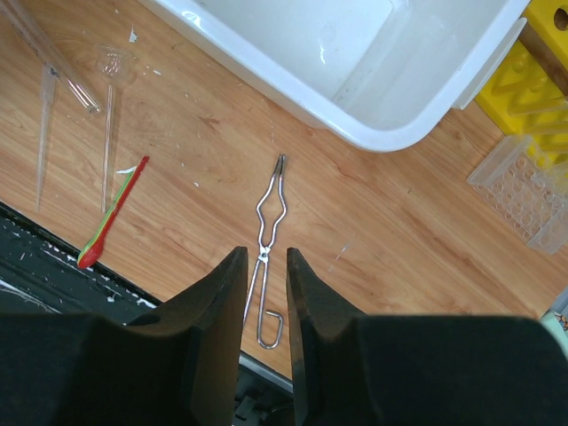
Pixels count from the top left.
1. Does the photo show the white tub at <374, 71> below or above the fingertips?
above
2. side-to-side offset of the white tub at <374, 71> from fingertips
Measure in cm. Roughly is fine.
11 to the right
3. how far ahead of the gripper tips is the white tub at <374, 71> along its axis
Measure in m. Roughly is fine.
0.29
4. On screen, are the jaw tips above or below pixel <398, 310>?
above
